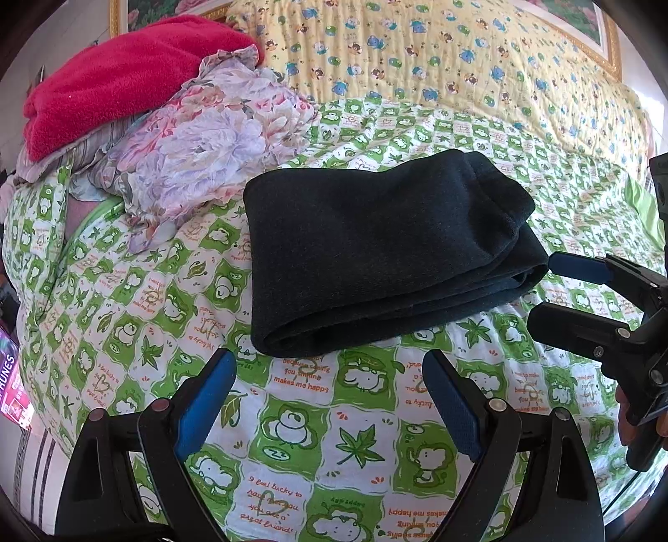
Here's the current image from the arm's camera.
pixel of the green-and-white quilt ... (x=292, y=438)
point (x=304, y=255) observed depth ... 0.143 m
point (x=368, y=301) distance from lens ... 0.133 m
